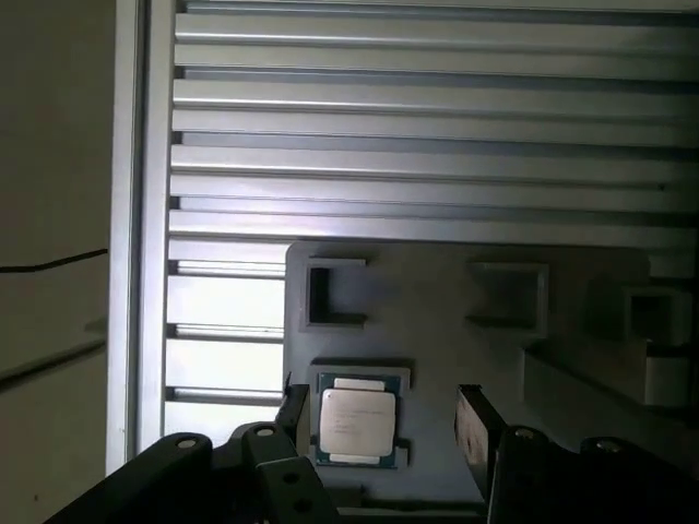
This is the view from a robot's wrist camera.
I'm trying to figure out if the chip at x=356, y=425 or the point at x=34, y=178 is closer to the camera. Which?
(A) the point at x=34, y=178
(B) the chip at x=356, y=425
(B) the chip at x=356, y=425
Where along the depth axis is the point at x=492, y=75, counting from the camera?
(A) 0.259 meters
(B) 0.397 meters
(A) 0.259 meters
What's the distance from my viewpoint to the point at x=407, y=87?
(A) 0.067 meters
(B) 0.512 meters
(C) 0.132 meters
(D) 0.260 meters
(D) 0.260 meters
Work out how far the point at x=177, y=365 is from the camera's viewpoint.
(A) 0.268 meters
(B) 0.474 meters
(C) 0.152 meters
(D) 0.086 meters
(A) 0.268 meters
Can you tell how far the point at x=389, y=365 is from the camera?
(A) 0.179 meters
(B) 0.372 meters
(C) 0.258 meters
(C) 0.258 meters
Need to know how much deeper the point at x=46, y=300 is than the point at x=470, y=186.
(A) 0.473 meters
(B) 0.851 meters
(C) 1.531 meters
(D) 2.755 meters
(B) 0.851 meters
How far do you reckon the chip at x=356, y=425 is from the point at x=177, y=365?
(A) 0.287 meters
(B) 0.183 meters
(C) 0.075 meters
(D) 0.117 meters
(D) 0.117 meters
